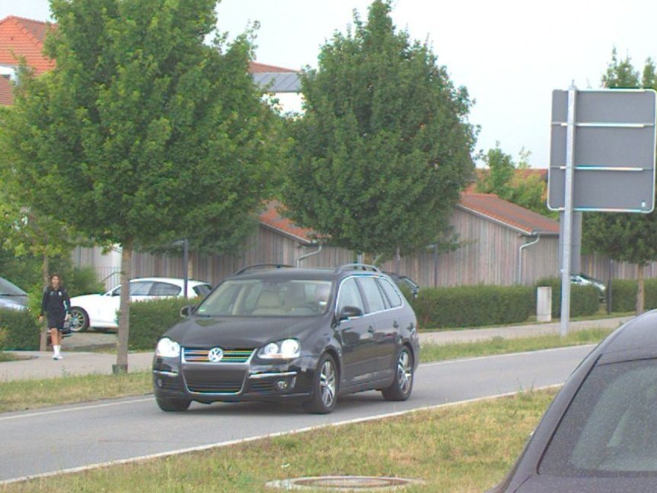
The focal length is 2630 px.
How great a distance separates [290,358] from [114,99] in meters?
14.8

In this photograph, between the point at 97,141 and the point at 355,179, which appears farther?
the point at 355,179

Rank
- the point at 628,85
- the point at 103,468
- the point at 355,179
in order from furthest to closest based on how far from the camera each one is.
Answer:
the point at 628,85
the point at 355,179
the point at 103,468

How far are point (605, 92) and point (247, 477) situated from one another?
45.0 meters

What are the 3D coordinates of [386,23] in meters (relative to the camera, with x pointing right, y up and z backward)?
(1.15, 4.38, -52.20)

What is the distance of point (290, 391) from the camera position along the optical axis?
83.0 feet

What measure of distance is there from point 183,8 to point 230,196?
2974 mm

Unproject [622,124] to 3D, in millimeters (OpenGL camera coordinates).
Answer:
(6839, 2809, -61486)

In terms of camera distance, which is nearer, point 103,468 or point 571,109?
point 103,468

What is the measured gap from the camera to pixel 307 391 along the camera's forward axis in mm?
25343

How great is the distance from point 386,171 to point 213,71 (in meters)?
11.4

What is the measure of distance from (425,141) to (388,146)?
2.83 ft

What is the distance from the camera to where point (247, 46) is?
39.8 metres

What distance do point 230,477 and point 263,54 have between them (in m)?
22.7

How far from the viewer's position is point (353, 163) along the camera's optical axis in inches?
2005

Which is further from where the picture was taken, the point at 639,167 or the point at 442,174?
the point at 639,167

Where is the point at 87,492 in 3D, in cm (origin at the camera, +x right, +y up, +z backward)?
(-147, -149, -1602)

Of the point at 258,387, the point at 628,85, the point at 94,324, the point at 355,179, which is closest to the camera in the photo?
the point at 258,387

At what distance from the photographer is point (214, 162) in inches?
1551

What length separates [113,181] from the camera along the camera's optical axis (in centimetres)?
4014

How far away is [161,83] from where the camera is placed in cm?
3921

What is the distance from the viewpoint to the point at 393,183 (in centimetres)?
5072

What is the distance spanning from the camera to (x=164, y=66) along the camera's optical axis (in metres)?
39.4
